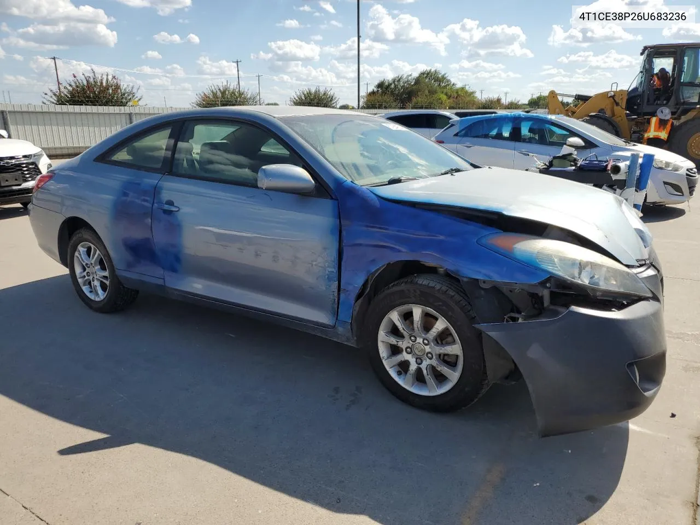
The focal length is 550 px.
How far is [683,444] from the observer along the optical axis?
109 inches

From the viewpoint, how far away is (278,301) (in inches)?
136

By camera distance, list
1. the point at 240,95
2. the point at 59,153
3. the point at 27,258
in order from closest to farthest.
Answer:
the point at 27,258 → the point at 59,153 → the point at 240,95

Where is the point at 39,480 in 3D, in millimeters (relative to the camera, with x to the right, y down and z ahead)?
(-1433, 1007, 2559)

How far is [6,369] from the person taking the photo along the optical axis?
3641 mm

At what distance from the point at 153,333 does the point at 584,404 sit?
3090 millimetres

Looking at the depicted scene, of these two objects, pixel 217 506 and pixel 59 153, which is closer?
pixel 217 506

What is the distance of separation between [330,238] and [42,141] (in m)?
19.0

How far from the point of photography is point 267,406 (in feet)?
10.4

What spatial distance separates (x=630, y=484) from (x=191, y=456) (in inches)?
80.3

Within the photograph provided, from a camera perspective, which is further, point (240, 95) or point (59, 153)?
point (240, 95)

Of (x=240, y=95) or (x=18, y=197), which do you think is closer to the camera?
(x=18, y=197)

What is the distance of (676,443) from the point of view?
2.77 metres

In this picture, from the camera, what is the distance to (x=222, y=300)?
3717 mm

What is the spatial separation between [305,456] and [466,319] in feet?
3.41

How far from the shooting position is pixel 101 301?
179 inches

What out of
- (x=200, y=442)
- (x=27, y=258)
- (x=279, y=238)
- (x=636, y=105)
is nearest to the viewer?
(x=200, y=442)

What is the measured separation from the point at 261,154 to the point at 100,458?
1985mm

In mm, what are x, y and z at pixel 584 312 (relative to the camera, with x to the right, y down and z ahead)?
(1043, 223, 2465)

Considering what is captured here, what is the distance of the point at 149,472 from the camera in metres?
2.59

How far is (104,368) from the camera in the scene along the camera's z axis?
3.65 meters

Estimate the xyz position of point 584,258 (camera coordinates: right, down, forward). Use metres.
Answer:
(1.10, -0.02, 2.59)

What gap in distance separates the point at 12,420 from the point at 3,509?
0.80 m
